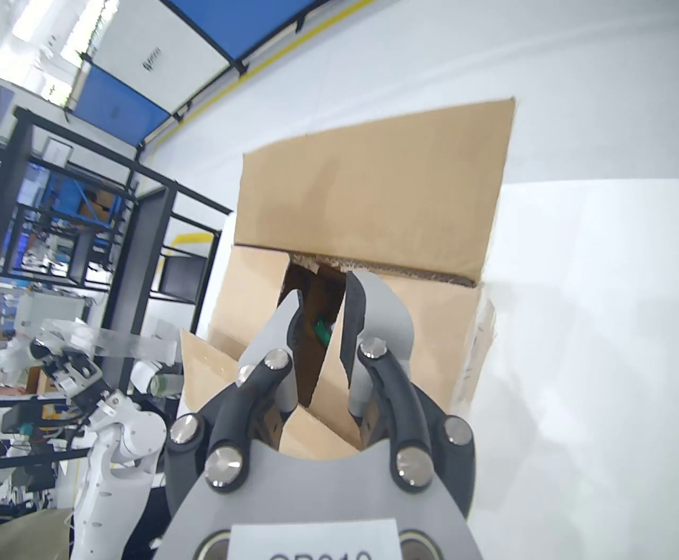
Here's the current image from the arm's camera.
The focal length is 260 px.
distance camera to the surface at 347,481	0.06 m.
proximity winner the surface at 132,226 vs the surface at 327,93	The surface at 132,226.
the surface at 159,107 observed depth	2.90 m.
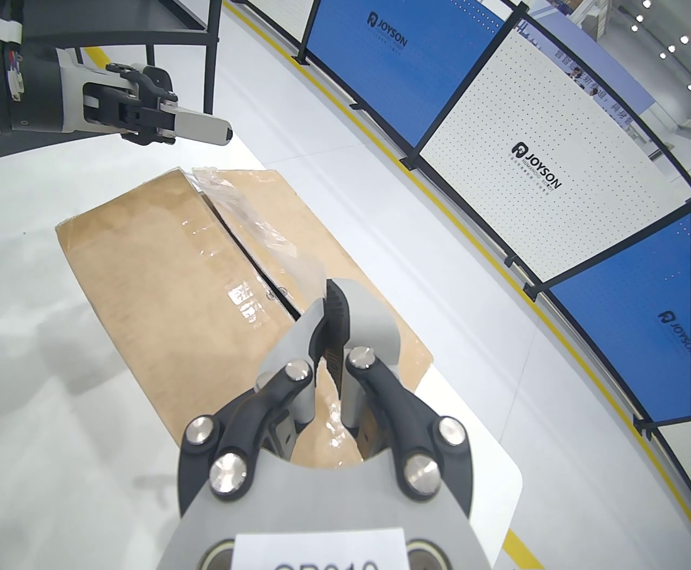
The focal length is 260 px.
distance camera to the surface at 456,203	2.16 m.
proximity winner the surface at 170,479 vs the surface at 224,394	The surface at 224,394.
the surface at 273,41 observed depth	2.36 m.
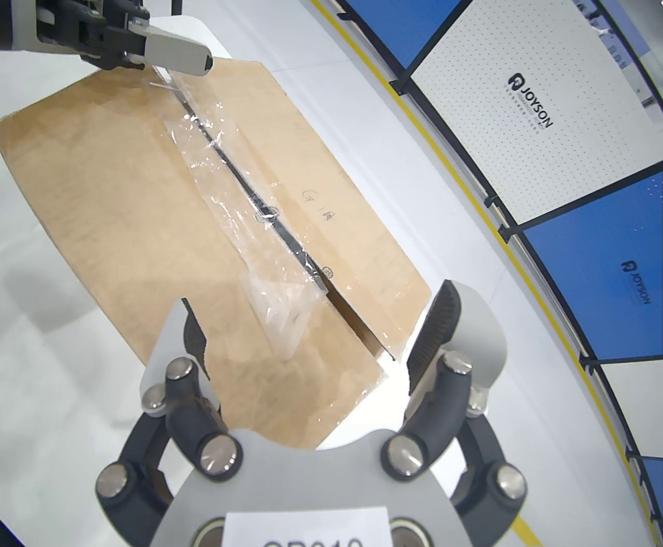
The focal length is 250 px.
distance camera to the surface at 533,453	1.45 m.
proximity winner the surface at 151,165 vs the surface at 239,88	The surface at 151,165.
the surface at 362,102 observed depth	1.64 m.
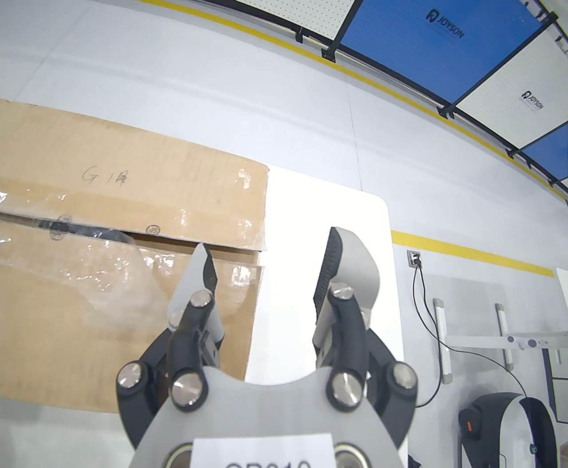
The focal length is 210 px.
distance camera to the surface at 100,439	0.25 m.
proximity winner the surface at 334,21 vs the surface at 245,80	The surface at 245,80.
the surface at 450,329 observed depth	1.24 m.
